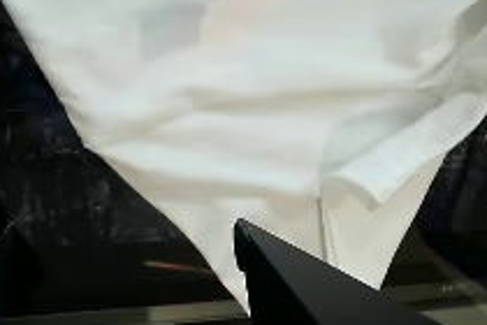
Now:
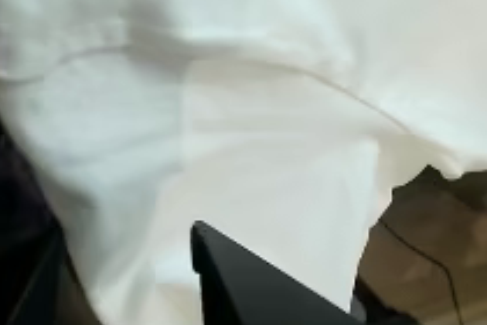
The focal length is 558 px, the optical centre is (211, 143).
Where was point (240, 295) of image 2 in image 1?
on the gripper
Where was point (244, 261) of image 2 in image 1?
on the gripper
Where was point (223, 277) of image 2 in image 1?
on the gripper
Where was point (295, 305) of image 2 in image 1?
on the gripper
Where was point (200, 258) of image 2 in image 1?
on the gripper
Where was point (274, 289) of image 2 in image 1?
on the gripper
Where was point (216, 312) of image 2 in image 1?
on the gripper
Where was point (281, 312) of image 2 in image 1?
on the gripper
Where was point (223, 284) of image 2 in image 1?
on the gripper
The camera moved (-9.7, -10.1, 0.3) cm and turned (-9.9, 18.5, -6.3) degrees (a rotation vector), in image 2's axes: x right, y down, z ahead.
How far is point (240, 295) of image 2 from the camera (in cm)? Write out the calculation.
Same point in image 1: it moves with the camera, so can't triangulate
Depth ≈ 11.6 cm
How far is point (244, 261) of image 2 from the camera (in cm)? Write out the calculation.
Same point in image 1: it moves with the camera, so can't triangulate
Depth ≈ 13.1 cm
